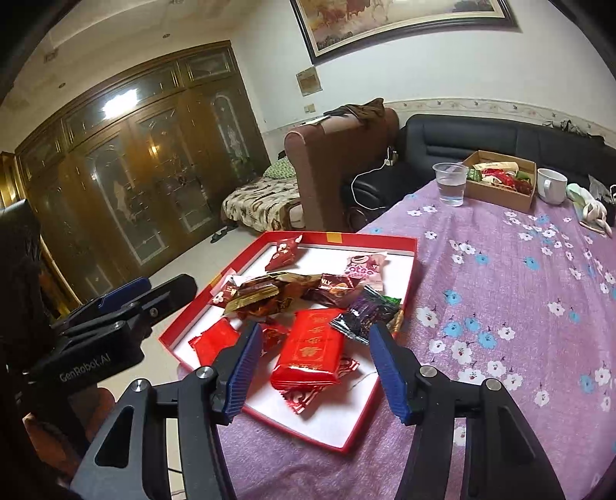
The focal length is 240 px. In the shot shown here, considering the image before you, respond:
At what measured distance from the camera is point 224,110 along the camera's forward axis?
2420mm

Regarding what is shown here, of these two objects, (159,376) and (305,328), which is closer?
(305,328)

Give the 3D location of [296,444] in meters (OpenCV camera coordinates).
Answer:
(-0.014, 0.144, 0.149)

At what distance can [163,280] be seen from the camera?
7.156ft

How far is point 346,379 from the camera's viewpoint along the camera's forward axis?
19.0cm

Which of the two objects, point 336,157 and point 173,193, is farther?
point 173,193

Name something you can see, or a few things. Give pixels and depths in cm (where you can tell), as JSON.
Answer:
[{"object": "red-rimmed tray", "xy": [385, 240], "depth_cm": 30.6}, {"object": "white mug", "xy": [553, 185]}, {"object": "large red packet", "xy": [310, 352], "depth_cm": 18.2}, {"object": "black sofa", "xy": [481, 139], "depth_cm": 99.9}, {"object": "pink packet", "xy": [364, 267], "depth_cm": 26.9}]

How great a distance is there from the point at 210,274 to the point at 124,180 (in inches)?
62.41

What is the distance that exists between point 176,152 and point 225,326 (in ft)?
9.407

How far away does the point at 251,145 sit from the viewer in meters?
2.843

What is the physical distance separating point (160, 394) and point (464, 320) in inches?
10.13

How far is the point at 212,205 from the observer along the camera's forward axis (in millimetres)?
2744

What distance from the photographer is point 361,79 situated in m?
1.523

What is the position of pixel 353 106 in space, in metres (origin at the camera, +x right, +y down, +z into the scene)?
(0.251, -1.016, 1.259)

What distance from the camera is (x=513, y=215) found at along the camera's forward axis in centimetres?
32.0

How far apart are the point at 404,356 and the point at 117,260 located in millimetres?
3042

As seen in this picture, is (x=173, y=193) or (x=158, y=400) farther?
(x=173, y=193)

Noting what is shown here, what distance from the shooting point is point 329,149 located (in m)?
1.219
